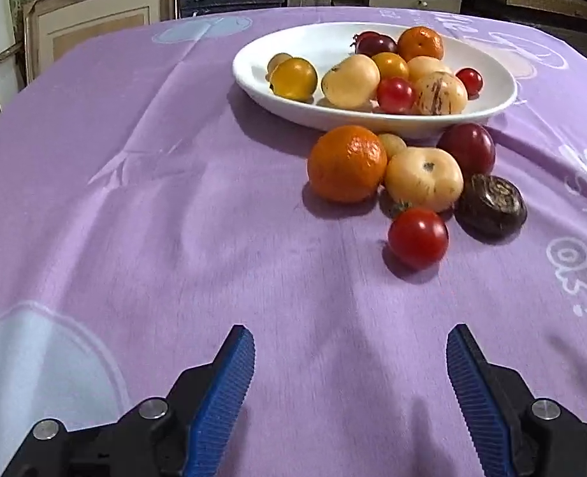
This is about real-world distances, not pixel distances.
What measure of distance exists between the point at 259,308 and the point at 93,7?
4.642 feet

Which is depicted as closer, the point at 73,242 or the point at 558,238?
the point at 558,238

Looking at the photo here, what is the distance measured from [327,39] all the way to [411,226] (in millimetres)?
310

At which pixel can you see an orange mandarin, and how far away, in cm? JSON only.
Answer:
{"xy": [346, 163], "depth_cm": 20.6}

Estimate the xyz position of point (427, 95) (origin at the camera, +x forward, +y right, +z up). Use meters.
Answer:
(0.270, 0.099, 0.109)

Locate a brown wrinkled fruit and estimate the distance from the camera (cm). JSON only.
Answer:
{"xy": [491, 197], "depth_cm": 19.9}

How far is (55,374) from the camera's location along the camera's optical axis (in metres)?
0.158

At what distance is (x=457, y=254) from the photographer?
200mm

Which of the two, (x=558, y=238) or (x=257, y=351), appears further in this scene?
(x=558, y=238)

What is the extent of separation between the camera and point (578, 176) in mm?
229

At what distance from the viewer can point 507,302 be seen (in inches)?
6.86

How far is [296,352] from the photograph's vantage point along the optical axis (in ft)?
0.542

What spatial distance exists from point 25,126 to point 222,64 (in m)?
0.244

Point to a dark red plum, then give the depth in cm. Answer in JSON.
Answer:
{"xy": [466, 149], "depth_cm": 22.2}

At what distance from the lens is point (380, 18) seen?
22.44 inches

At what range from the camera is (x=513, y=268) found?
0.624 feet

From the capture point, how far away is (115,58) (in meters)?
0.490

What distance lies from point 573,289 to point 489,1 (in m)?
1.408

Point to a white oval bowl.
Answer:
(496, 104)

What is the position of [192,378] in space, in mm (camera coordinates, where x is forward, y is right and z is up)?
(93, -26, -35)

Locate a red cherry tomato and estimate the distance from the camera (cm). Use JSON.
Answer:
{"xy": [418, 236], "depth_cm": 18.0}

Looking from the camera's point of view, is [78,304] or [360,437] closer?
[360,437]

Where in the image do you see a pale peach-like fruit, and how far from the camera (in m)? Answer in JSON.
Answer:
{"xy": [423, 179], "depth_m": 0.204}
